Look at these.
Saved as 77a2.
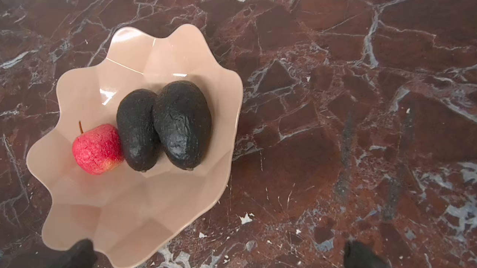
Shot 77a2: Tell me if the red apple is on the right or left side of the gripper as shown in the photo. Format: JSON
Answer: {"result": "left"}
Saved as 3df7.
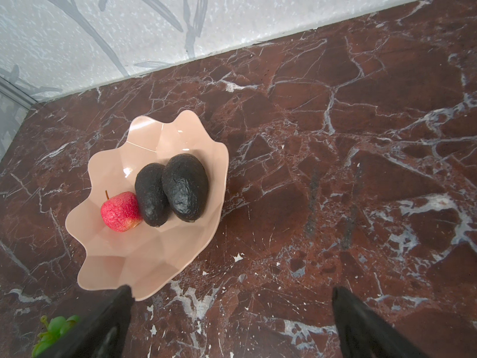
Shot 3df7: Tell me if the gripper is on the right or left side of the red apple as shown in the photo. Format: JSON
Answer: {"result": "right"}
